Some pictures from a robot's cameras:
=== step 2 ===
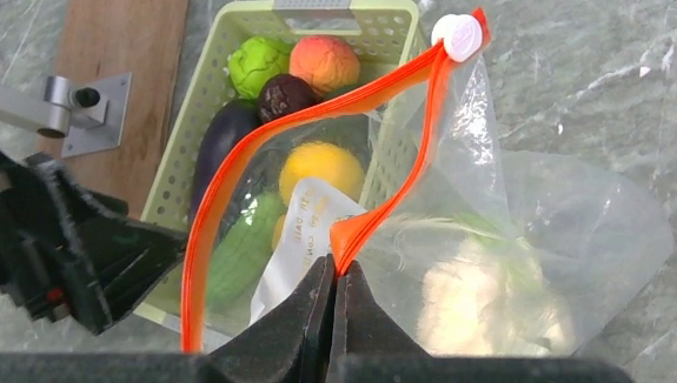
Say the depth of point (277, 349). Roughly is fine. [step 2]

81 mm

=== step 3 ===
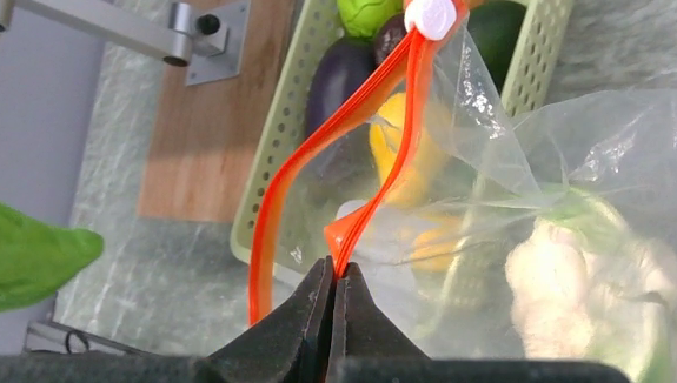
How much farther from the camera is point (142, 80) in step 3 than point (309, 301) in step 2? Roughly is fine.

655 mm

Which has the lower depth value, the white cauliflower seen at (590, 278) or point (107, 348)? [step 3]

The white cauliflower seen at (590, 278)

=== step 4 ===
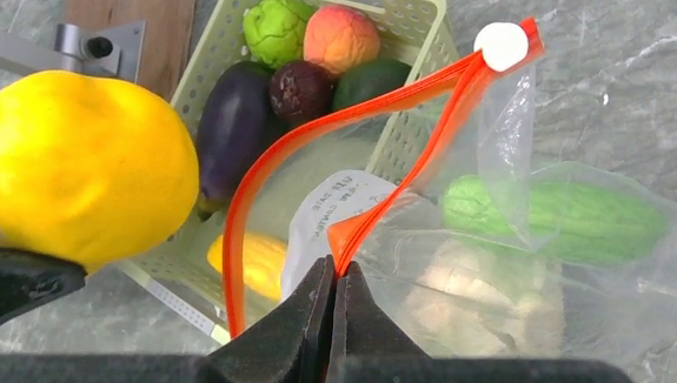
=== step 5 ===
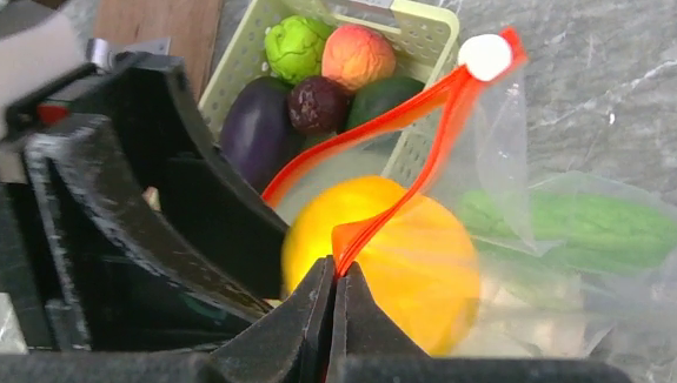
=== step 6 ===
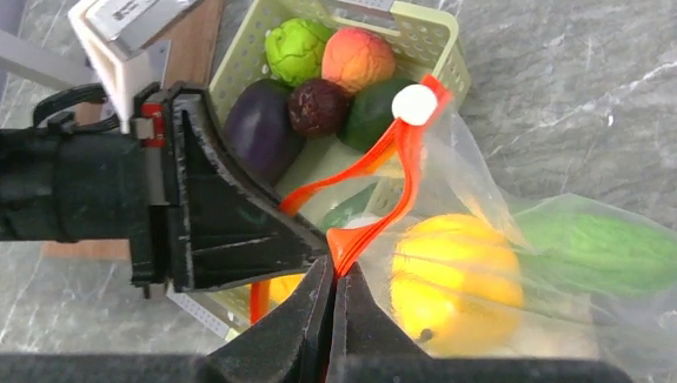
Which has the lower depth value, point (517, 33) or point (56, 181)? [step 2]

Point (56, 181)

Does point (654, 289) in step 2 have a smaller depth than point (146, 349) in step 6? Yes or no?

Yes

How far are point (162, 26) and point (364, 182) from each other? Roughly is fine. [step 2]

415 mm

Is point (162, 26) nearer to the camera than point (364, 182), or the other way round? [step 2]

Point (364, 182)

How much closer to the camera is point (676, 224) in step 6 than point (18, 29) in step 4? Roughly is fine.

410 mm

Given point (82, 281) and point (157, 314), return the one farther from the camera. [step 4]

Point (157, 314)

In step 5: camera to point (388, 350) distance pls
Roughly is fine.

80 mm

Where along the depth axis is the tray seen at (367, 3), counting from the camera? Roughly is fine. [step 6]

415 mm

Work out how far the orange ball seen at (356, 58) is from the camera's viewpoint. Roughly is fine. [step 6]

438 mm

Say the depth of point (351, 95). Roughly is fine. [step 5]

440 mm

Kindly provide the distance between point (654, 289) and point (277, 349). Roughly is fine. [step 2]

345 mm

